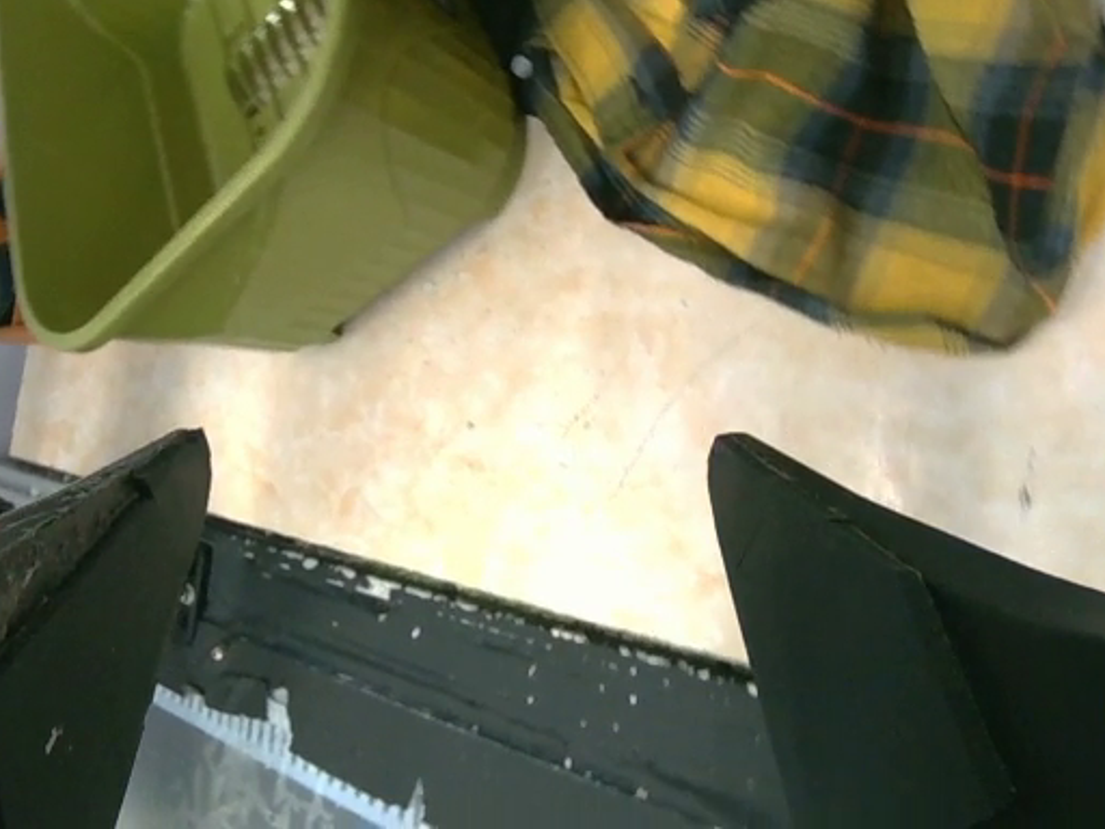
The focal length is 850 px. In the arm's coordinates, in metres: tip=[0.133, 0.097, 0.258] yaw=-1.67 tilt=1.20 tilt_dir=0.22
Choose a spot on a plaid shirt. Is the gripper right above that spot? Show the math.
Plaid shirt: at (829, 72)
Going straight down, the gripper lands at: (845, 475)
Error right in the image ≈ 0.016 m
Error up in the image ≈ 0.162 m
Image right, in the arm's axes = (cos(yaw), sin(yaw)) = (cos(-1.67), sin(-1.67)) = (-0.099, -0.995)
Image up, in the arm's axes = (-sin(yaw), cos(yaw)) = (0.995, -0.099)
Move = error right × image right + error up × image up = 0.016 × (-0.099, -0.995) + 0.162 × (0.995, -0.099) = (0.160, -0.032) m
Target = tip + move = (0.133, 0.097) + (0.160, -0.032) = (0.293, 0.065) m
Distance to move = √(0.160² + (-0.032)²) = 0.163 m
Lined up (within 0.02 m)? 0.163 ≥ 0.02, so no
